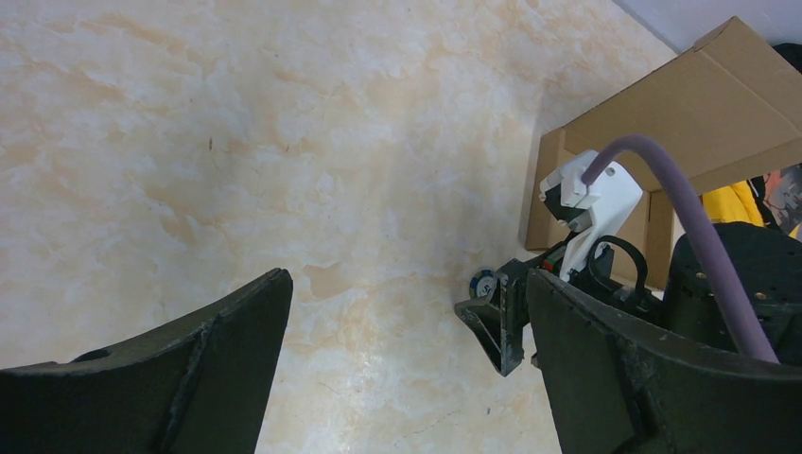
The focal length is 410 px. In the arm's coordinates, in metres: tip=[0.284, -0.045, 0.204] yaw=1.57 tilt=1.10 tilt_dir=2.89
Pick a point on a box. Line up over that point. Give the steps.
Box: pixel (714, 104)
Going straight down, the gripper lands at: (300, 290)
Offset right in the image ≈ 0.342 m
Offset up in the image ≈ 0.171 m
Image right, in the arm's axes = (cos(yaw), sin(yaw)) = (cos(1.57), sin(1.57)) = (0.001, 1.000)
Image up, in the arm's axes = (-sin(yaw), cos(yaw)) = (-1.000, 0.001)
Move = offset right * image right + offset up * image up = 0.342 * (0.001, 1.000) + 0.171 * (-1.000, 0.001) = (-0.171, 0.342) m
Target = tip + move = (0.284, -0.045) + (-0.171, 0.342) = (0.113, 0.297) m
Distance to move = sqrt((-0.171)^2 + 0.342^2) = 0.382 m
Lined up already (within 0.02 m)? 0.382 >= 0.02, so no
